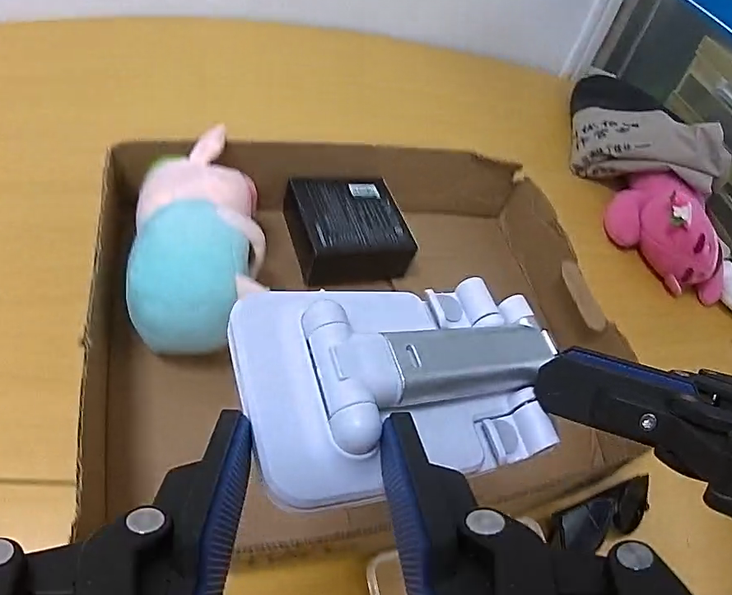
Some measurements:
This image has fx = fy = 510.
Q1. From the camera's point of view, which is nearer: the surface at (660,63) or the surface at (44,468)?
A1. surface at (44,468)

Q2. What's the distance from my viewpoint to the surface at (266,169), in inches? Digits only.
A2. 17.8

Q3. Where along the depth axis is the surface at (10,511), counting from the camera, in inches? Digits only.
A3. 10.0

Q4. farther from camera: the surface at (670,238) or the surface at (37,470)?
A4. surface at (670,238)

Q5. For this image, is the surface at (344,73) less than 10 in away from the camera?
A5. no

